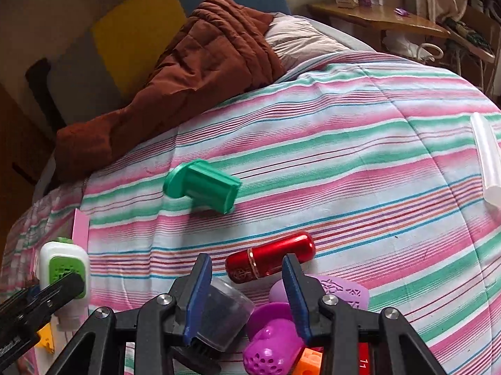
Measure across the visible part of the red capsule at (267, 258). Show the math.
Actual size ≈ 7.2 cm
Edges: (226, 272), (314, 243)
Size in the image = √((314 - 226)² + (272 - 243)²) = 93 px
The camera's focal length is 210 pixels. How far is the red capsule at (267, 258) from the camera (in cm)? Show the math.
Distance = focal length · actual size / size in the image = 210 · 7.2 / 93 = 16.3 cm
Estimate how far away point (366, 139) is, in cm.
21.0
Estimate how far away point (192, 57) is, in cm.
31.4
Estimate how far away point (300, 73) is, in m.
0.324
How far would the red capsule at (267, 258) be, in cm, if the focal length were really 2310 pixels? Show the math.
Distance = focal length · actual size / size in the image = 2310 · 7.2 / 93 = 178.8 cm
